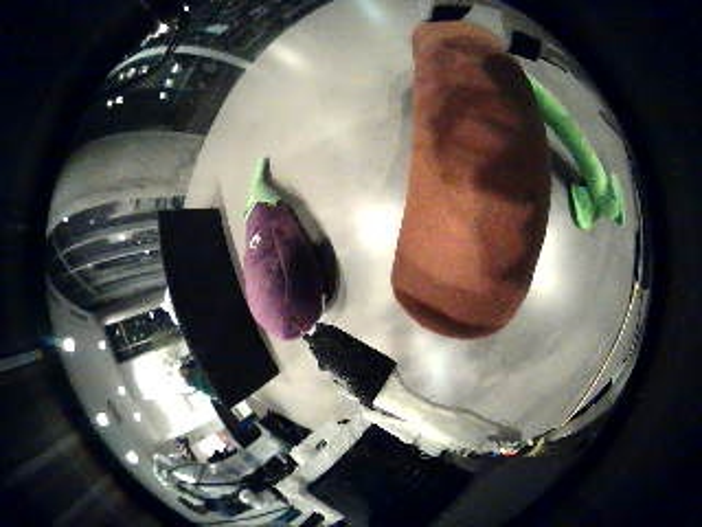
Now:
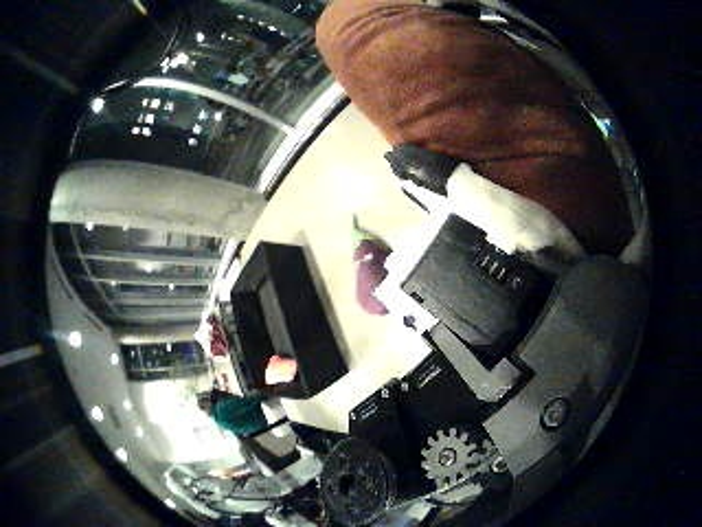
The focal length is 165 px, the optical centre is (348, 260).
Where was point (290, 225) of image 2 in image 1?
[212, 179]
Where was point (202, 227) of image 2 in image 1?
[157, 188]
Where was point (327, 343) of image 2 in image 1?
[247, 341]
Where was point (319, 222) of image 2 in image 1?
[234, 173]
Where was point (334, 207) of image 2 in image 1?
[250, 148]
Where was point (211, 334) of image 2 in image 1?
[172, 304]
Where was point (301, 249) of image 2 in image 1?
[218, 211]
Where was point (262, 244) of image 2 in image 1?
[162, 214]
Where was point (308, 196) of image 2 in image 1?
[229, 137]
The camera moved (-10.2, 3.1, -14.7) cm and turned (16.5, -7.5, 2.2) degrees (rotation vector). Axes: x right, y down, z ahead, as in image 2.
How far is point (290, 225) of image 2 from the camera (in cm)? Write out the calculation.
Same point in image 1: (212, 179)
Lens distortion: too large to triangulate
Depth: about 54.7 cm
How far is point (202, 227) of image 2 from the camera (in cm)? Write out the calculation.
Same point in image 1: (157, 188)
Lens distortion: too large to triangulate
Depth: about 115.2 cm
